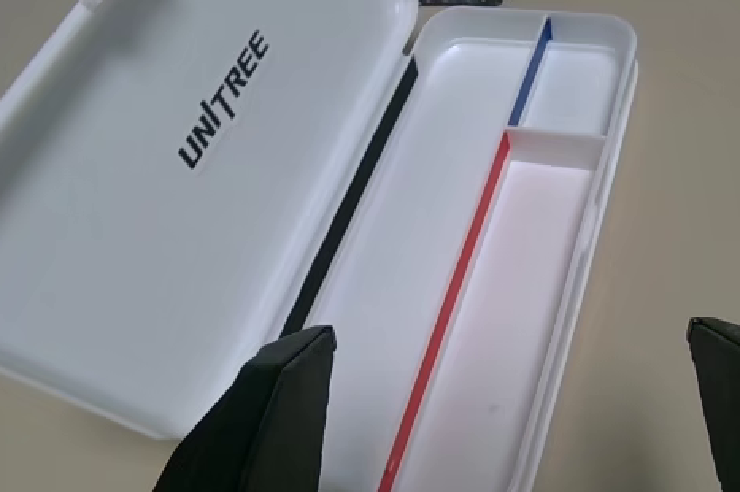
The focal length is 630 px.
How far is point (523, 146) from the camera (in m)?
0.229
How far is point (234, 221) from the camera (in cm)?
19.2
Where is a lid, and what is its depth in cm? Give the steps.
Location: (150, 189)
Opposite edges: (22, 75), (329, 220)
Size in the image = sqrt((329 - 22)^2 + (220 - 75)^2) = 340 px
Actual size ≈ 9.3 cm
Depth = focal length * actual size / size in the image = 630 * 9.3 / 340 = 17.2 cm
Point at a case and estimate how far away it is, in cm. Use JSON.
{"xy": [224, 165], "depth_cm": 19.1}
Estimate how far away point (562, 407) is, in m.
0.186
